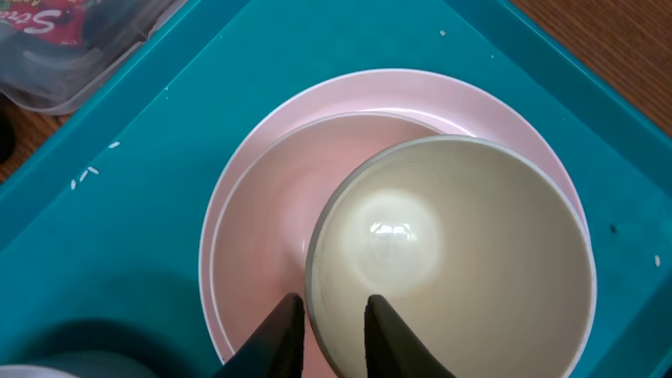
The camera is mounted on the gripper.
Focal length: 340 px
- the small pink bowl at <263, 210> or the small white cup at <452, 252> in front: small white cup
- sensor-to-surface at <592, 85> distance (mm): 179
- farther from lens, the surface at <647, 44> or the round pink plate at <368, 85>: surface at <647, 44>
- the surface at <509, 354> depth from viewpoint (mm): 101
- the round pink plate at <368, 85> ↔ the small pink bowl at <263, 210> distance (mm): 81
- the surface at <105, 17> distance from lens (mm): 168
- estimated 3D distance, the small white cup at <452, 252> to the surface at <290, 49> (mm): 137
